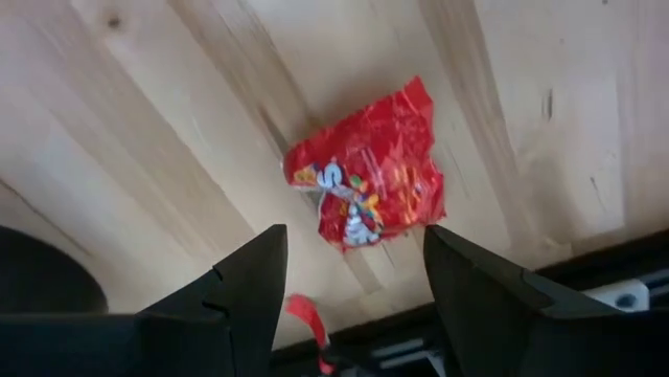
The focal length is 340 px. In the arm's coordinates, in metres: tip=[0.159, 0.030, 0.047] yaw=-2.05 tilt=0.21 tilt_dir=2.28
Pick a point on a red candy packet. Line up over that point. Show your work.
Red candy packet: at (365, 183)
Spot straight below the gripper: (366, 187)
Gap right in the image ≈ 0.000 m
Gap up in the image ≈ 0.002 m
Image right, in the arm's axes = (cos(yaw), sin(yaw)) = (cos(-2.05), sin(-2.05)) = (-0.461, -0.887)
Image up, in the arm's axes = (-sin(yaw), cos(yaw)) = (0.887, -0.461)
Move = gap right × image right + gap up × image up = 0.000 × (-0.461, -0.887) + 0.002 × (0.887, -0.461) = (0.002, -0.001) m
Target = tip + move = (0.159, 0.030) + (0.002, -0.001) = (0.161, 0.029) m
Distance to move = √(0.002² + (-0.001)²) = 0.002 m
Lined up to begin with (within 0.02 m)? 0.002 < 0.02, so yes
